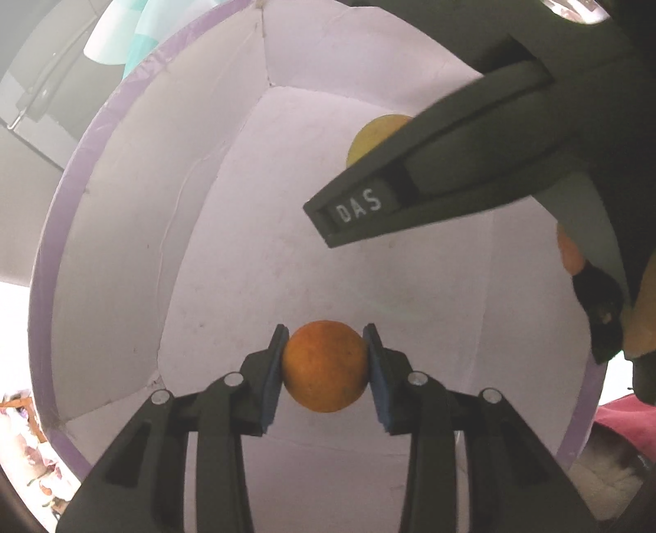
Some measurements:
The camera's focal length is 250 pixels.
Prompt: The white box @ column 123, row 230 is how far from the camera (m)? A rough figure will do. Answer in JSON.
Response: {"estimate_m": 0.10}

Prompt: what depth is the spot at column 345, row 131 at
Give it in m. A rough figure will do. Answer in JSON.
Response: {"estimate_m": 0.20}

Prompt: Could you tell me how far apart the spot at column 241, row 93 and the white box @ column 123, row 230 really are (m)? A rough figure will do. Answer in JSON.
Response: {"estimate_m": 0.14}

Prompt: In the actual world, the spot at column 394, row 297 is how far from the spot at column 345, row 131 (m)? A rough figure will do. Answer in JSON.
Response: {"estimate_m": 0.14}

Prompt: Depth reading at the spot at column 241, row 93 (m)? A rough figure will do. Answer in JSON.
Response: {"estimate_m": 0.16}

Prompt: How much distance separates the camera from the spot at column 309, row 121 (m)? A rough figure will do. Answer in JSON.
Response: {"estimate_m": 0.20}

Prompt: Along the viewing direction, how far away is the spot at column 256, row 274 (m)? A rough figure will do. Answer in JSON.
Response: {"estimate_m": 0.17}

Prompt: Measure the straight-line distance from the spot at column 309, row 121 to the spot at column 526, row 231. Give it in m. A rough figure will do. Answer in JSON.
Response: {"estimate_m": 0.20}

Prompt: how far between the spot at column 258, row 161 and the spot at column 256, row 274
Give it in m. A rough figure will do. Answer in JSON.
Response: {"estimate_m": 0.09}

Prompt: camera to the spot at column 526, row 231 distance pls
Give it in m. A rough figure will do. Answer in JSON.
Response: {"estimate_m": 0.15}

